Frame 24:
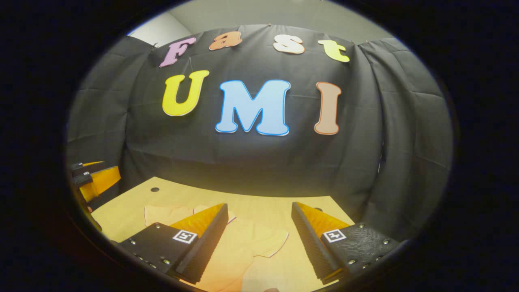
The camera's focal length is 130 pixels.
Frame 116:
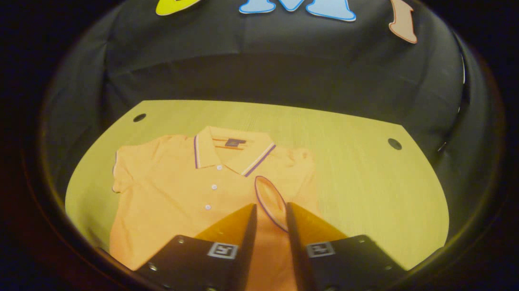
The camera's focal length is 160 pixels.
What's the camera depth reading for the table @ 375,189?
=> approximately 223 mm
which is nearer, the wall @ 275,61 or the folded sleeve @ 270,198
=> the folded sleeve
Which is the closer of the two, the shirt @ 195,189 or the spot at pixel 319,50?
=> the shirt @ 195,189
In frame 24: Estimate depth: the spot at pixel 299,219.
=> approximately 111 mm
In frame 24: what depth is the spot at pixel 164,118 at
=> approximately 575 mm
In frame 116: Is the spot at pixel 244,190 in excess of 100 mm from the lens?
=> yes
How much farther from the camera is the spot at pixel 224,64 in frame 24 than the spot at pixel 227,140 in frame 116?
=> 243 mm
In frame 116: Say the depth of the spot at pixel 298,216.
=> approximately 117 mm
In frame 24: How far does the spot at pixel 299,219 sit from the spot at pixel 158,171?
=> approximately 835 mm
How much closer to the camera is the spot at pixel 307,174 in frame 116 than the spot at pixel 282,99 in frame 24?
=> 325 mm
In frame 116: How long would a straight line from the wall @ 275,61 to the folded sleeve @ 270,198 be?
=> approximately 385 mm
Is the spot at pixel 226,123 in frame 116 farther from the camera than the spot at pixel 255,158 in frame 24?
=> no
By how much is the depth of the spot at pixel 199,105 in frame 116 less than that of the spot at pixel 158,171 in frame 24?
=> 149 mm
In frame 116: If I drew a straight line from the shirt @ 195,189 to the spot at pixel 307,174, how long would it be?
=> approximately 190 mm
